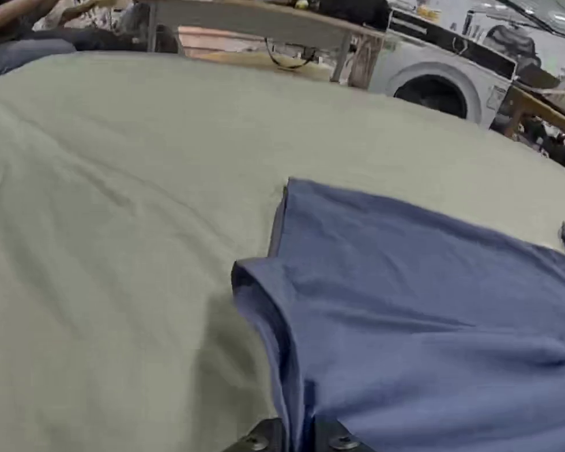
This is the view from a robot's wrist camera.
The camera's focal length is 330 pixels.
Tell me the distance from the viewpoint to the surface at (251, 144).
In this image, the depth of the surface at (251, 144) is roughly 16.4 in.

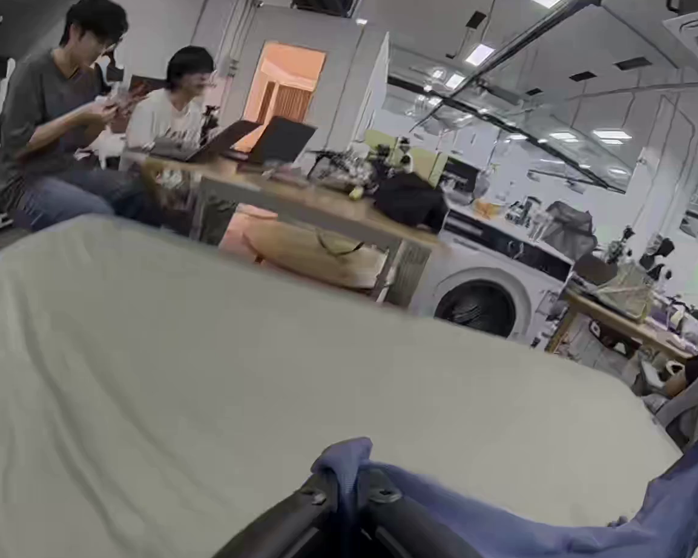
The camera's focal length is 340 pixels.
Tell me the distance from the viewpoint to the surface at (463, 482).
In this image, the depth of the surface at (463, 482) is roughly 16.7 in.

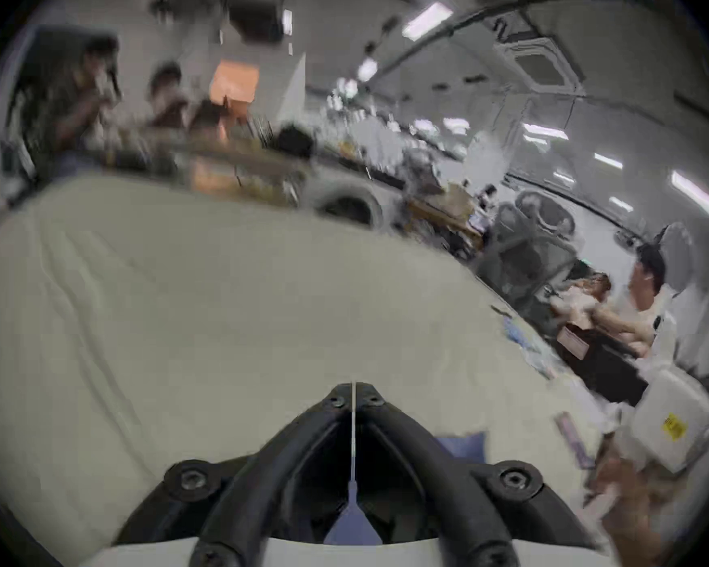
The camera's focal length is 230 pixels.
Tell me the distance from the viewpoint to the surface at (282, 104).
In this image, the depth of the surface at (282, 104) is roughly 169.1 in.

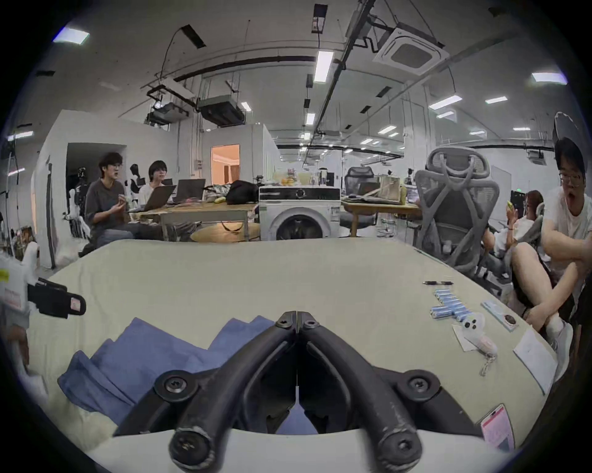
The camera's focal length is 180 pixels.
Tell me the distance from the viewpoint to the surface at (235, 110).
In this image, the depth of the surface at (235, 110) is roughly 168.4 in.

